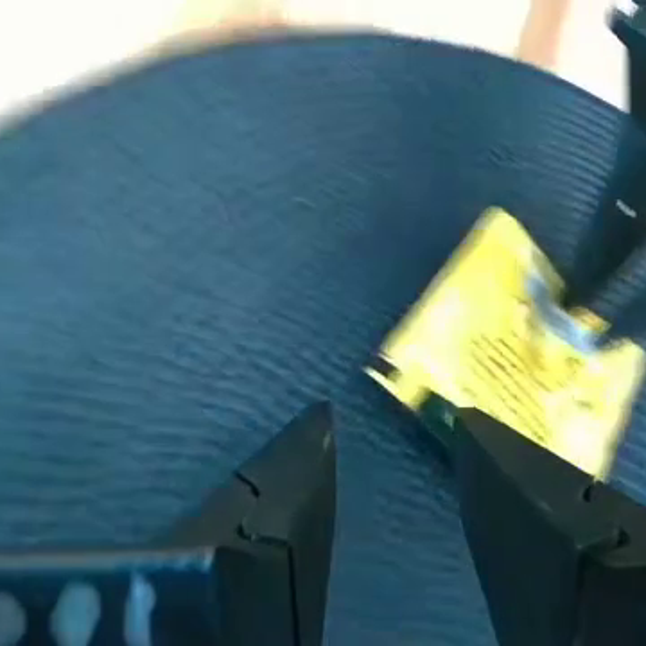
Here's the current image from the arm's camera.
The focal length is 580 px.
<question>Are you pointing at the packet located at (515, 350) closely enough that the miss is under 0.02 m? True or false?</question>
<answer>false</answer>
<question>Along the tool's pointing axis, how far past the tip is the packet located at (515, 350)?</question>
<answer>about 0.047 m</answer>
